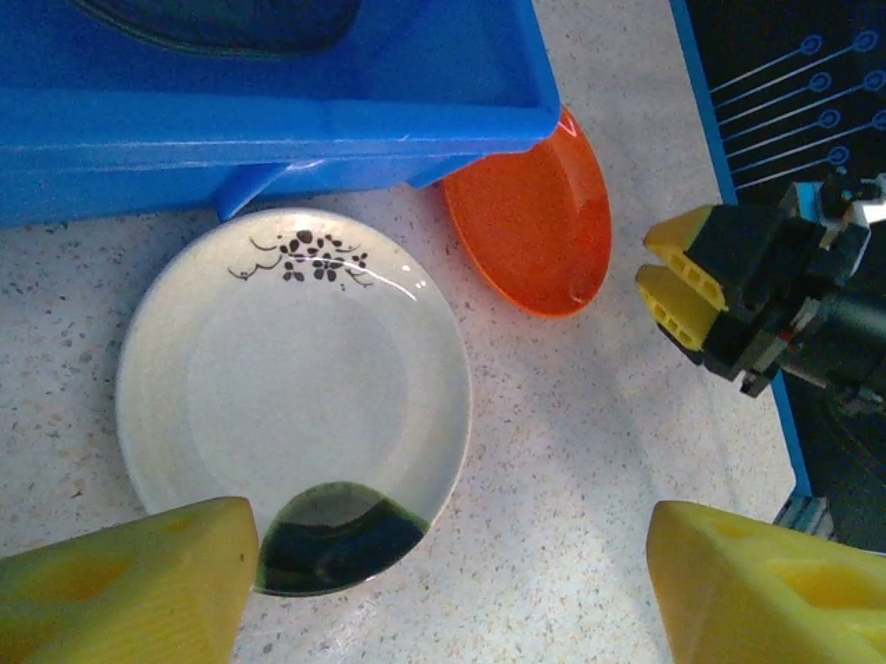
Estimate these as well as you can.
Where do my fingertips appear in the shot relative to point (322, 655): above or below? above
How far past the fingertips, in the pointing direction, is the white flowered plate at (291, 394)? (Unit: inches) 4.7 in
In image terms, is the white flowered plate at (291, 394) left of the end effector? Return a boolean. true
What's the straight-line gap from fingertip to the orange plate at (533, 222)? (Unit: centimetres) 27.0 cm
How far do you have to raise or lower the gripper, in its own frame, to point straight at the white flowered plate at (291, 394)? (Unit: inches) down 2.0 in
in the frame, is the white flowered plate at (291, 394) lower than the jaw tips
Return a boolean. false
